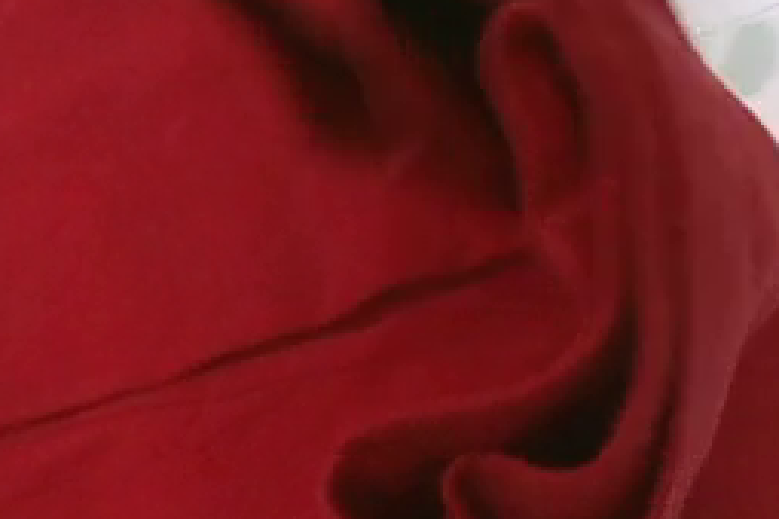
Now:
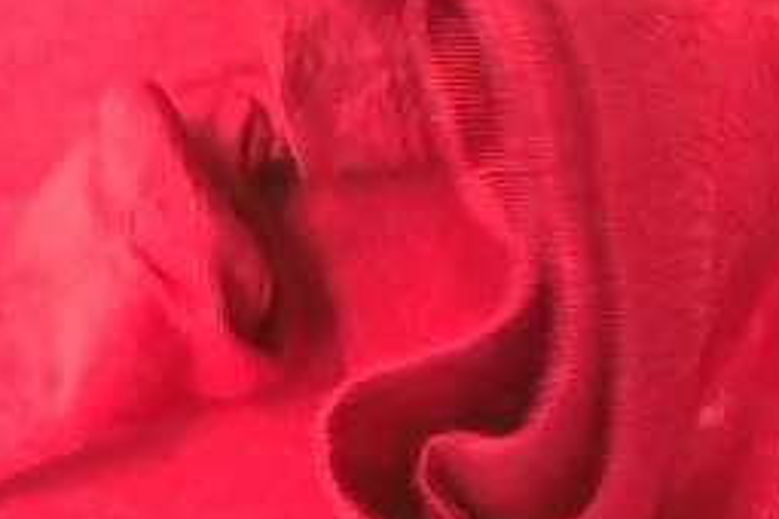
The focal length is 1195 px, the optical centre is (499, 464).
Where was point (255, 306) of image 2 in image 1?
out of view
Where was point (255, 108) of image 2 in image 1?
out of view
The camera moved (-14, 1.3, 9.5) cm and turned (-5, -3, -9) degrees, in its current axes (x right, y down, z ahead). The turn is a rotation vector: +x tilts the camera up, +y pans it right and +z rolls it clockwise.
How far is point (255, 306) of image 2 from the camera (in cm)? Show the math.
Match in image 1: out of view, so can't triangulate
Depth by eye ≈ 18.8 cm
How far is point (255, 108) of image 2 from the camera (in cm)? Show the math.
Match in image 1: out of view, so can't triangulate
Depth by eye ≈ 19.4 cm
